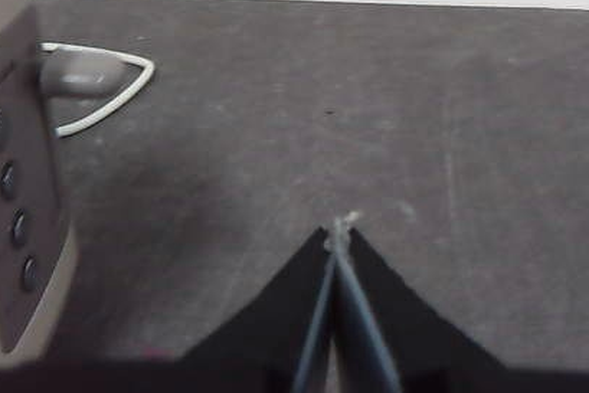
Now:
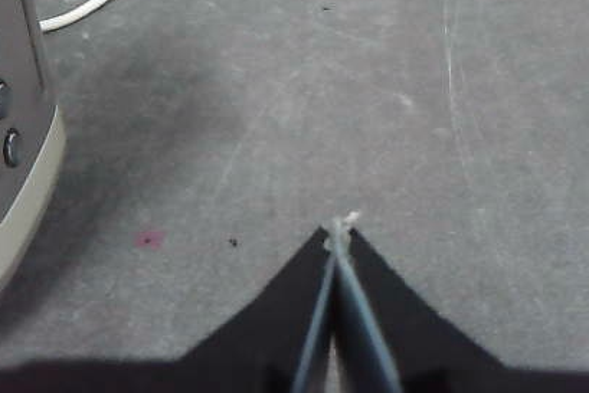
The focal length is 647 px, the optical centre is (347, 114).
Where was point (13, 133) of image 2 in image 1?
[30, 259]
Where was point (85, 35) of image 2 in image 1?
[99, 140]
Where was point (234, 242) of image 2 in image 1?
hidden
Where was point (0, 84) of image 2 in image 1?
[21, 215]
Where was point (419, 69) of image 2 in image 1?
[420, 176]
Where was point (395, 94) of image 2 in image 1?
[396, 202]
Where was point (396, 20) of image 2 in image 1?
[398, 125]
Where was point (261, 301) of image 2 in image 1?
on the gripper
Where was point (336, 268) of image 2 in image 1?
on the gripper
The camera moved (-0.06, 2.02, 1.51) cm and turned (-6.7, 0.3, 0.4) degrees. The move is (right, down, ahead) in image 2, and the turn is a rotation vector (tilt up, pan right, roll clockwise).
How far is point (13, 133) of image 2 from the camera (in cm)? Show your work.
In image 1: (30, 259)
Lens distortion: small
With the camera's turn undone = (30, 259) rotated by (6.7, -0.3, -0.4) degrees = (33, 184)
Shift in y = 184 - 133 = 51 px
Pixels from centre = 184 - 114 = 70 px
Depth = (focal length × move down - pixels from centre × move ahead) / shift = (647 × 2.02 - 70 × 1.51) / 51 = (1306.94 - 105.7) / 51 = 1201.24 / 51 = 23.6 cm
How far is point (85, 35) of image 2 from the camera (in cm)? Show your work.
In image 1: (99, 140)
Lens distortion: small
With the camera's turn undone = (99, 140) rotated by (6.7, -0.3, -0.4) degrees = (95, 66)
Shift in y = 66 - 35 = 31 px
Pixels from centre = 66 - 114 = -48 px
Depth = (focal length × move down - pixels from centre × move ahead) / shift = (647 × 2.02 - (-48) × 1.51) / 31 = (1306.94 - (-72.48)) / 31 = 1379.42 / 31 = 44.5 cm
